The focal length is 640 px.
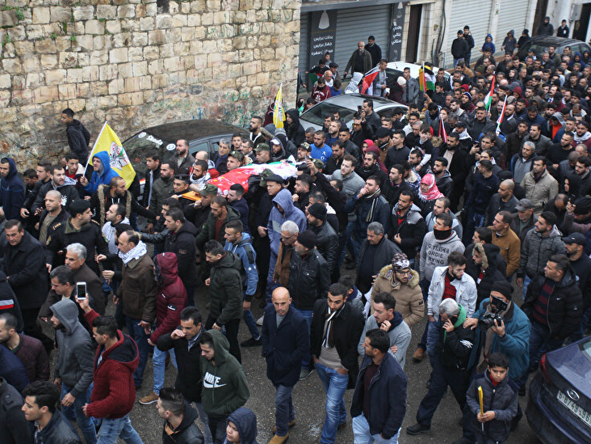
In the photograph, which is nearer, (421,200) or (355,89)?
(421,200)

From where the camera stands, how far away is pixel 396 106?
14.1 metres

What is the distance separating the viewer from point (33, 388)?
4.65 m

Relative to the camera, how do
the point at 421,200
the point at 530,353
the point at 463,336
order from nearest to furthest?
1. the point at 463,336
2. the point at 530,353
3. the point at 421,200

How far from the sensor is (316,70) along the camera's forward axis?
60.8ft

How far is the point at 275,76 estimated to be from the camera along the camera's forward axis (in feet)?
52.5

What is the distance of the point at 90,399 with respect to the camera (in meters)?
5.60

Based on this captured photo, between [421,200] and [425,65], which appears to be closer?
[421,200]

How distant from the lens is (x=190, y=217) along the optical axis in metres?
8.15

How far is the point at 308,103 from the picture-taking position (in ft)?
51.3

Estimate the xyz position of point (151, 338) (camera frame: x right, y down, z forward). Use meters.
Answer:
(-1.41, 1.14, 6.23)

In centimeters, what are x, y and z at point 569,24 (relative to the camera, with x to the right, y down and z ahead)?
(1333, -959, 3155)

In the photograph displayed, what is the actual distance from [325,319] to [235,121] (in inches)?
405

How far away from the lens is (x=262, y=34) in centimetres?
1527

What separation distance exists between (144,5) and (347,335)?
965 centimetres

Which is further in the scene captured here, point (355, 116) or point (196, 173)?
point (355, 116)

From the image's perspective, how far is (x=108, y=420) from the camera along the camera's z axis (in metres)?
5.33

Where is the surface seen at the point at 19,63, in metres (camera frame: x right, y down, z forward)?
(-4.97, -2.85, 11.41)

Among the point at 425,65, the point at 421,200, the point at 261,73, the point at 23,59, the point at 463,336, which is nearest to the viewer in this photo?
the point at 463,336

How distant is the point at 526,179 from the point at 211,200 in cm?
481

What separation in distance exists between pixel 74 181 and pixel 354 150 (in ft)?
14.8

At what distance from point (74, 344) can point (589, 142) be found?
31.8 ft

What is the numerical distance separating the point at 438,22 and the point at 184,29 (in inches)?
541
